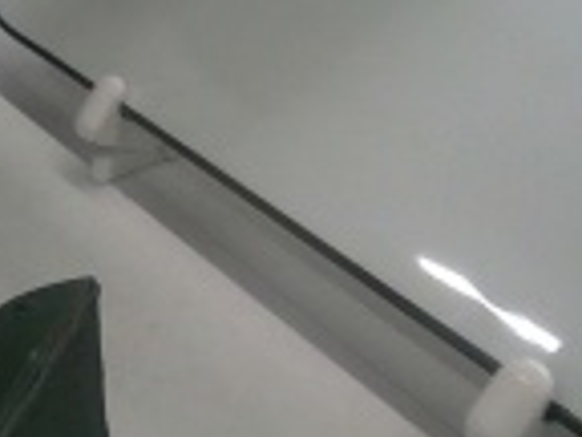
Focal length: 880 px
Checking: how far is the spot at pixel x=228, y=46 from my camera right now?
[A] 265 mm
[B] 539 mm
A
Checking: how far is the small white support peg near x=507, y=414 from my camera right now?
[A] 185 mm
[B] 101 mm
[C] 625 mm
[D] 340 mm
A
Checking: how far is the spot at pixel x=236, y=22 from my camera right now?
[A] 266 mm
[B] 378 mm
A
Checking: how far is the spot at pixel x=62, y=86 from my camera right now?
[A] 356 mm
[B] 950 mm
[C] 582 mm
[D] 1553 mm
A
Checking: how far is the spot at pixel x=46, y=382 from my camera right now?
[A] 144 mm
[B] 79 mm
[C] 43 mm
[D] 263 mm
B
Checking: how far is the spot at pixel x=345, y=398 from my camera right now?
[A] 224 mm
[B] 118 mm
A
